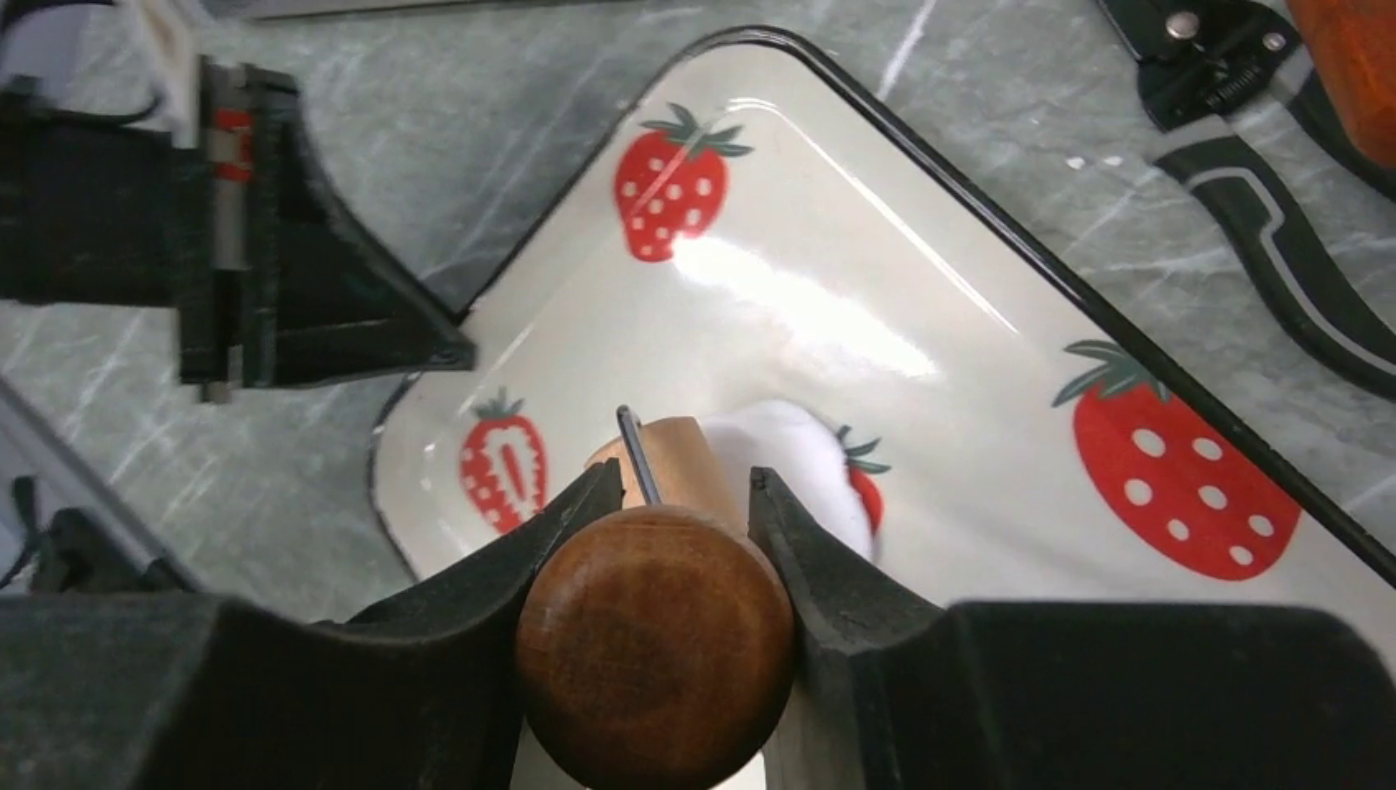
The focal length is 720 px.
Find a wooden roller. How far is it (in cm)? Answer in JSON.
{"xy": [656, 621], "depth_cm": 7.6}
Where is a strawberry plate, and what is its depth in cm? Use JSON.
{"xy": [767, 255], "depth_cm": 26.5}
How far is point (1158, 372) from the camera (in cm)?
20.4
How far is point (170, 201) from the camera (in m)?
0.205
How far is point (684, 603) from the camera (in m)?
0.077
